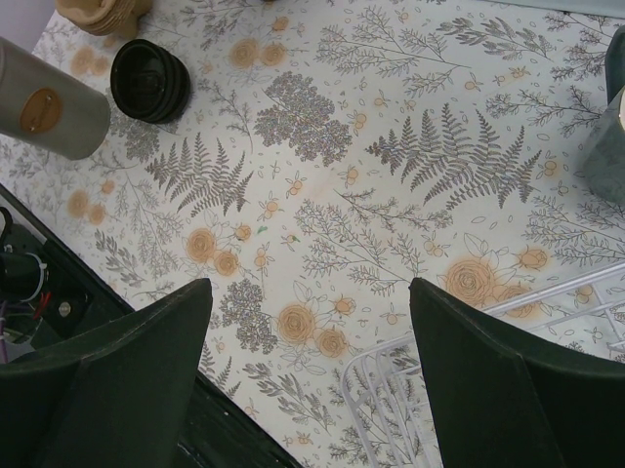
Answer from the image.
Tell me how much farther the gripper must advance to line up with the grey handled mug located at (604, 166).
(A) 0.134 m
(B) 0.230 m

A

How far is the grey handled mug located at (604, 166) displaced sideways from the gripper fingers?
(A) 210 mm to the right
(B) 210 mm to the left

A

